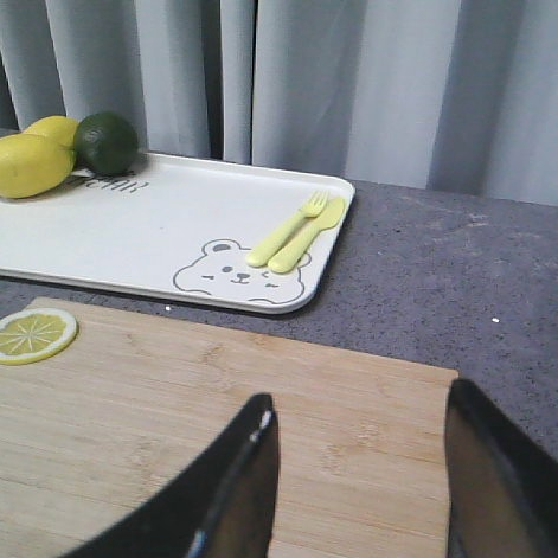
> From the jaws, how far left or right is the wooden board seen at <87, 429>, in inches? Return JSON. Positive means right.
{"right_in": -6.4}
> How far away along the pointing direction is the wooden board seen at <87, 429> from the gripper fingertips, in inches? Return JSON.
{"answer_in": 7.6}
